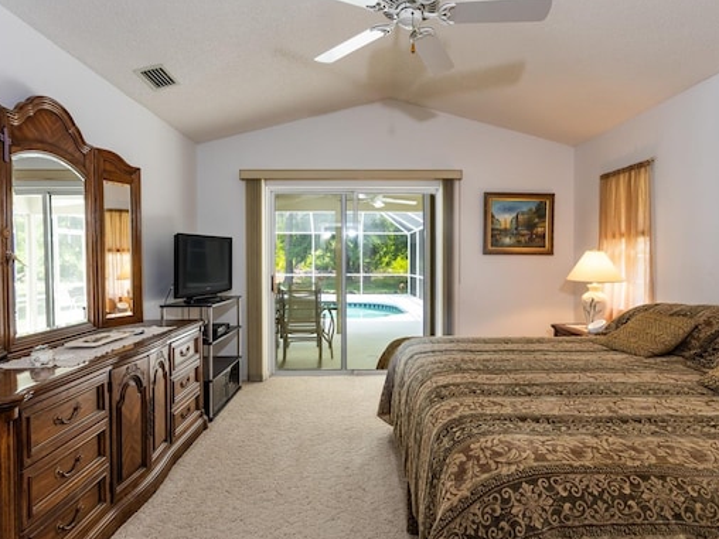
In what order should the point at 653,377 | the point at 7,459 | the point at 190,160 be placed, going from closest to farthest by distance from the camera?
the point at 7,459, the point at 653,377, the point at 190,160

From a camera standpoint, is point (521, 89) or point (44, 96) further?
point (521, 89)

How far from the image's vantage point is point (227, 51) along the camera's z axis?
268 centimetres

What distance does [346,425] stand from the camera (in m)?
3.26

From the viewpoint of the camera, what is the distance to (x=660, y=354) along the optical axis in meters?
2.32

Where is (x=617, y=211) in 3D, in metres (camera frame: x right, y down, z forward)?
(2.23, -0.50, 3.56)

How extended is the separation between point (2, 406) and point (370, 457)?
2.00 m

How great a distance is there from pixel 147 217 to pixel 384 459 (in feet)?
8.29

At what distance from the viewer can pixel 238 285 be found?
14.5 ft

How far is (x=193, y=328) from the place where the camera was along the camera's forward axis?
2974 millimetres

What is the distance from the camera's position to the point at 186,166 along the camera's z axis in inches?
160

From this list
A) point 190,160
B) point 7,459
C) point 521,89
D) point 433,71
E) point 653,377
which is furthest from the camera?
point 190,160

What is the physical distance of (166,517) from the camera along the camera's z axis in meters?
2.15

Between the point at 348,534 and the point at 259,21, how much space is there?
279cm

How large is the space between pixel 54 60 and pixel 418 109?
10.3 ft

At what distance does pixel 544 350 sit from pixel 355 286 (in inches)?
98.2

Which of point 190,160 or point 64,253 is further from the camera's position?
point 190,160

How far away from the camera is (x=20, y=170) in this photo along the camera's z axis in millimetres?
1916

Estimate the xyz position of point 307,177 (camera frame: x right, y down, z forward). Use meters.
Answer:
(-0.54, -0.96, 4.32)

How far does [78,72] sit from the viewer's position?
245 centimetres

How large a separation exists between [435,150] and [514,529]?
3835 millimetres

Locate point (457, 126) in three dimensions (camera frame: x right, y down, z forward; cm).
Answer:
(104, -152, 437)

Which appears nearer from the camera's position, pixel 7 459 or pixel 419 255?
pixel 7 459
